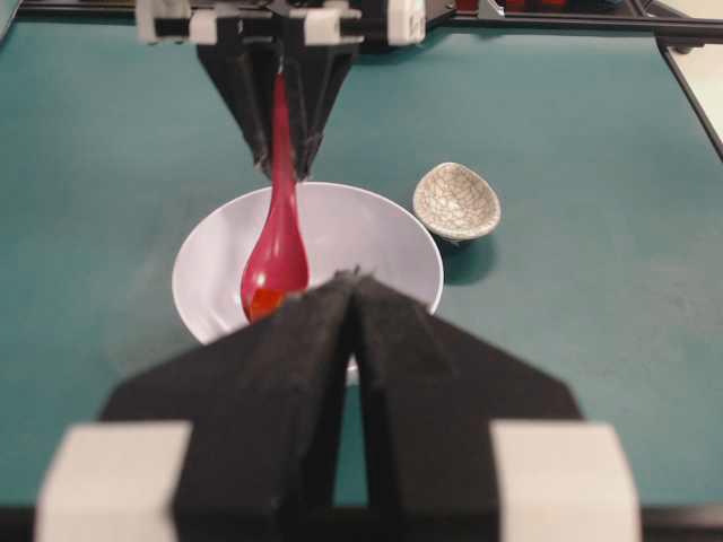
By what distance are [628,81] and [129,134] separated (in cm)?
44.1

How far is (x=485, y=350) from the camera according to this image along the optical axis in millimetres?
76

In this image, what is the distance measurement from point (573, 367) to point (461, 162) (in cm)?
20.3

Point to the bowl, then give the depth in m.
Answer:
(383, 233), 0.451 m

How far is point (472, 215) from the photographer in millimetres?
498

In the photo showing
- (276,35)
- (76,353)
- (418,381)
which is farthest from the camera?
(76,353)

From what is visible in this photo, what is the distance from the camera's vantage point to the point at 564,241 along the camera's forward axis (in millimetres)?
501

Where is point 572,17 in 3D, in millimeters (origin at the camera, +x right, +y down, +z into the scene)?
(224, -250, 718)

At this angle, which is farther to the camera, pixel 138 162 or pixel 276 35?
pixel 138 162

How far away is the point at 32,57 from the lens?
655 mm

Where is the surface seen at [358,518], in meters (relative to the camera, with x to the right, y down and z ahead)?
(0.001, 0.022, 0.063)

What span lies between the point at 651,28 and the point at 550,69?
0.136 metres

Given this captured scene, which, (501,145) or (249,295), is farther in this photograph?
(501,145)

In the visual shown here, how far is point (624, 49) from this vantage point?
690mm

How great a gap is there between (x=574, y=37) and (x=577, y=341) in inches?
15.32

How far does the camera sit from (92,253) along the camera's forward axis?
483 mm

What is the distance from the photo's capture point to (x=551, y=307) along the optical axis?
45.9cm

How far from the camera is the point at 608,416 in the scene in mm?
405
